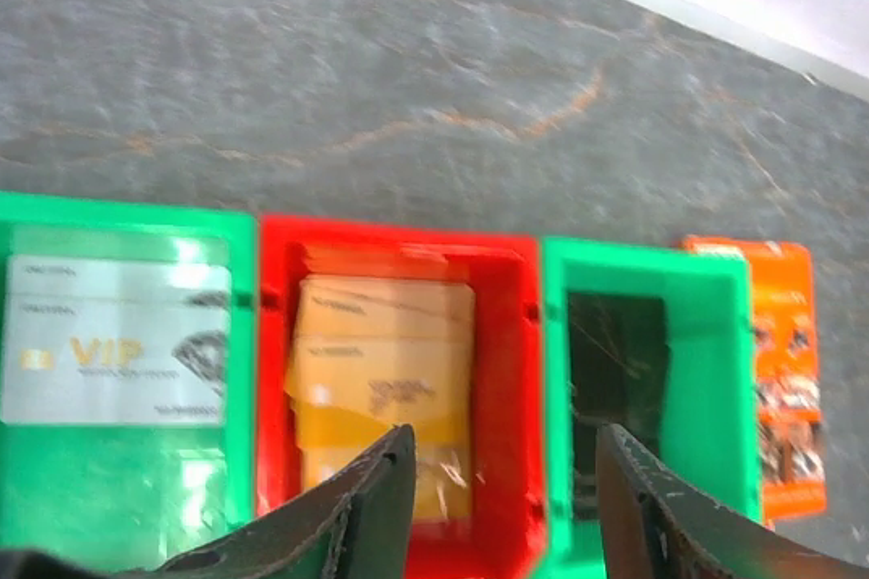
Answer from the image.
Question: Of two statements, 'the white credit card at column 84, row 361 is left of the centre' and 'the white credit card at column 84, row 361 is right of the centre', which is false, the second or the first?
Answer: the second

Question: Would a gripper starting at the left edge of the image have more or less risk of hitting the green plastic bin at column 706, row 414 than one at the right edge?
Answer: less

